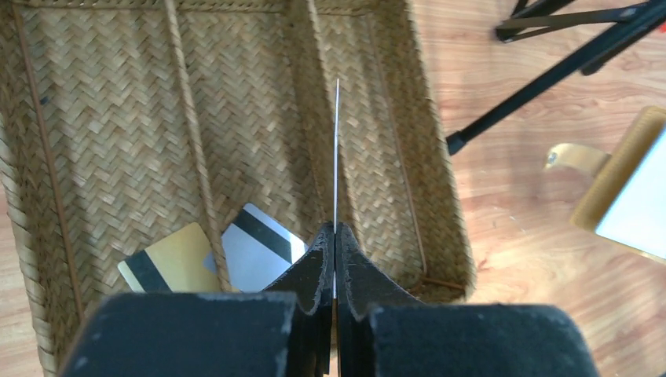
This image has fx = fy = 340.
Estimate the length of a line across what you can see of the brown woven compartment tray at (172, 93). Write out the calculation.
Physical span ≈ 25.3 cm
Edge pixels: (6, 192), (436, 114)
Span in pixels = √((436 − 6)² + (192 − 114)²) = 437 px
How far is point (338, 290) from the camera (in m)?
0.08
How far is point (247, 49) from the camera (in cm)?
25.8
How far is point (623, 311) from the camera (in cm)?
42.2
